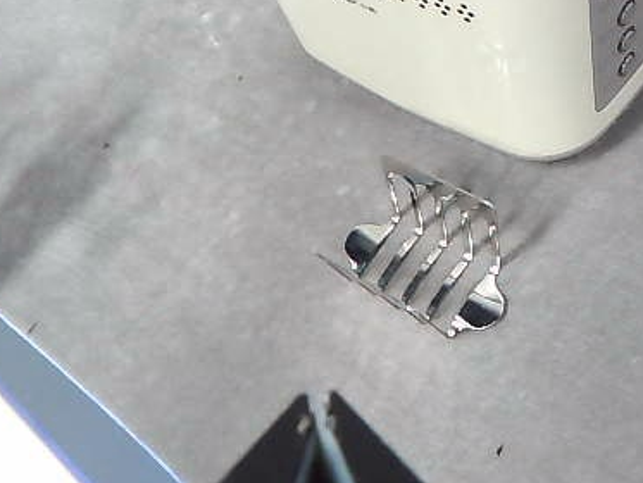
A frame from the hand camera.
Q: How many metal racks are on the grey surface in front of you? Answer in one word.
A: One
Q: does the point at column 512, row 319 sit closer to the lens than the point at column 207, row 66 does
Yes or no?
A: Yes.
Q: What is the distance between the camera and the rack located at column 430, row 257? Give it in centimeters. Digits only.
A: 48.7
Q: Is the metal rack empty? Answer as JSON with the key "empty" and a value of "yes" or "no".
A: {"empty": "yes"}
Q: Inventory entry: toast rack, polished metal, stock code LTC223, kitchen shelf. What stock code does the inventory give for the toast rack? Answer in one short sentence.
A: The toast rack's stock code is LTC223.
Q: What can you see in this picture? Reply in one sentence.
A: A shiny metal toast rack stands empty on a grey surface near a cream-coloured appliance, with the tips of my gripper at the bottom edge.
